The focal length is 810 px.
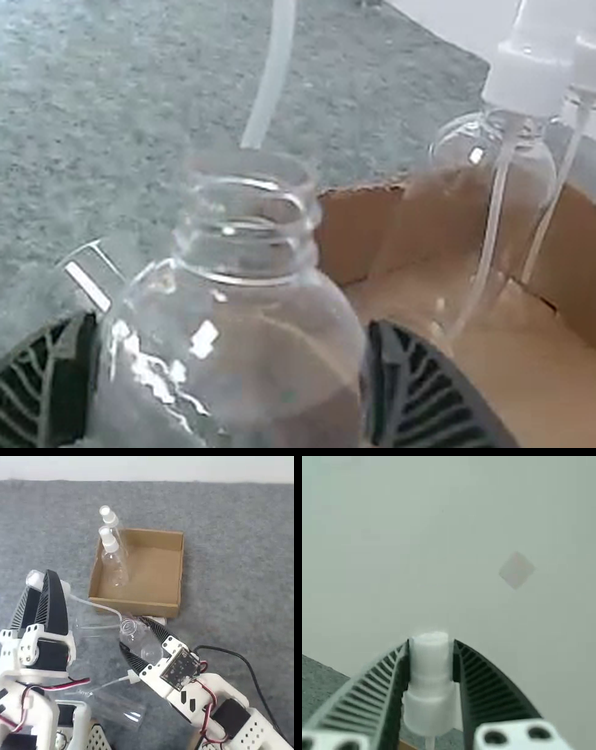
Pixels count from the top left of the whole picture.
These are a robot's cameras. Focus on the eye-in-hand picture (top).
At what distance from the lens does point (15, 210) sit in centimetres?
30.4

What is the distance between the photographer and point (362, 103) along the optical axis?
0.499 meters

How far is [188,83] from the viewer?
405 mm

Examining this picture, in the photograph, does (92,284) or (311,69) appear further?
(311,69)

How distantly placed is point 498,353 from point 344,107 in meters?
0.213

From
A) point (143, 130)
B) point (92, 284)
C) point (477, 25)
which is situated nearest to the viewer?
point (92, 284)

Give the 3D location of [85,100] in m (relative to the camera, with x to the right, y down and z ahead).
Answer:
(-0.098, -0.057, 0.368)

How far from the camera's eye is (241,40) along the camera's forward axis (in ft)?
1.557

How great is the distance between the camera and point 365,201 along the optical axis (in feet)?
1.042

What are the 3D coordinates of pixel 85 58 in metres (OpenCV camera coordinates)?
(-0.106, -0.082, 0.395)

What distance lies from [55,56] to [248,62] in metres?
0.111

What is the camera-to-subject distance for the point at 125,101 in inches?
14.79

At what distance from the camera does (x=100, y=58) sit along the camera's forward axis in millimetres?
398

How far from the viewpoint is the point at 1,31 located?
394mm

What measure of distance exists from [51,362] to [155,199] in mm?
222

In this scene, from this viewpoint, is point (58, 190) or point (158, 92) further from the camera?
point (158, 92)

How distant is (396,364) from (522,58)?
188mm
